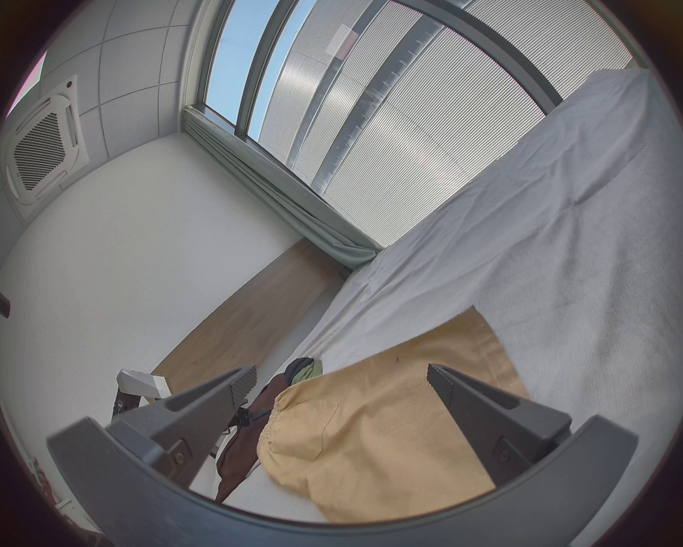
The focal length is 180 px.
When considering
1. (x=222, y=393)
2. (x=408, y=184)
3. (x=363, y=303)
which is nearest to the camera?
(x=222, y=393)

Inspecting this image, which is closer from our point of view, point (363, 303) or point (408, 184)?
point (363, 303)

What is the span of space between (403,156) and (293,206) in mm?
786

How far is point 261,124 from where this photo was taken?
119.0cm

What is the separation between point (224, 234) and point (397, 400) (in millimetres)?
1350

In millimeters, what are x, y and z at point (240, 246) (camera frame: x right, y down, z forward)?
(-675, -184, 1154)

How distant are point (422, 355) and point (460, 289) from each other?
134 millimetres

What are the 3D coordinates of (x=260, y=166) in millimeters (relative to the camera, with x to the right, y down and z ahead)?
(-577, -783, 1165)

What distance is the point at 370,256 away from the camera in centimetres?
121.0

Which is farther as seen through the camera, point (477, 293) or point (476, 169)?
point (476, 169)

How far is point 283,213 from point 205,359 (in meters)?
1.06

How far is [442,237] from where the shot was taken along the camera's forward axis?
0.51m

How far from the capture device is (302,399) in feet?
1.13

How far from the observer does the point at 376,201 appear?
1100mm

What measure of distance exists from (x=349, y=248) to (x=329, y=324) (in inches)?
24.30

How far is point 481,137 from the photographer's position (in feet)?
2.03

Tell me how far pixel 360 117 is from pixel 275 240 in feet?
3.21

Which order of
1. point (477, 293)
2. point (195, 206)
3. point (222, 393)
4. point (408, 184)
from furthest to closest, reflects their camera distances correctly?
point (195, 206) → point (408, 184) → point (477, 293) → point (222, 393)

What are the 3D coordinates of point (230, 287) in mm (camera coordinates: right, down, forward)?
(-664, 79, 1019)

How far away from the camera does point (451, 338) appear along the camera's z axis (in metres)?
0.21

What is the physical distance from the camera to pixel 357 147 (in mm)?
964

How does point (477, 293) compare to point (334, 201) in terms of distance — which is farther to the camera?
point (334, 201)

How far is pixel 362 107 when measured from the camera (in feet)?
2.65
